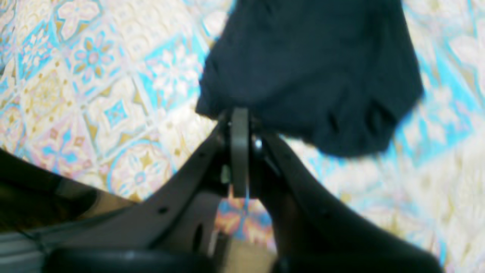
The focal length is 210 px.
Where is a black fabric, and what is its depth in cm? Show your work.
Pixel: (312, 63)
Edges: (201, 78), (420, 78)
Apparent size = 420 - 201 = 219 px
Physical size ≈ 20.9 cm
Depth = focal length * physical size / apparent size = 210 * 20.9 / 219 = 20.0 cm
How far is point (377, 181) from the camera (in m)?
0.179
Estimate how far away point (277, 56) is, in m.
0.215
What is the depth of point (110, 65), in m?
0.261
